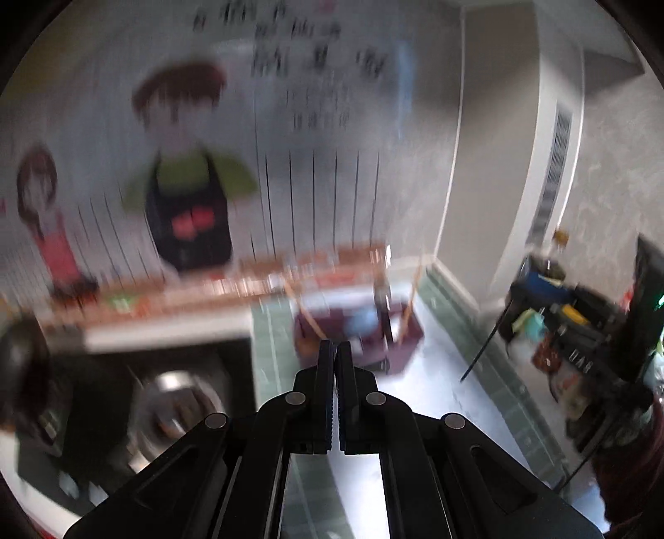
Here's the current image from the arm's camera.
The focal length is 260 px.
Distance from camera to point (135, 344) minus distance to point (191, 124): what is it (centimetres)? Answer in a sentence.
Subtracting the depth of point (191, 124) from that of point (135, 344) gives 11.9 cm.
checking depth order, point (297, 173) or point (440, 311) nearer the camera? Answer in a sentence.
In the comparison between point (297, 173) and point (440, 311), the closer to the camera is point (297, 173).
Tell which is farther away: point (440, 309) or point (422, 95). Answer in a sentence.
Between point (440, 309) and point (422, 95), the greater distance from the camera belongs to point (440, 309).
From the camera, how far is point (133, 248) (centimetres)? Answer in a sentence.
Point (133, 248) has a depth from the camera of 39.5 cm.
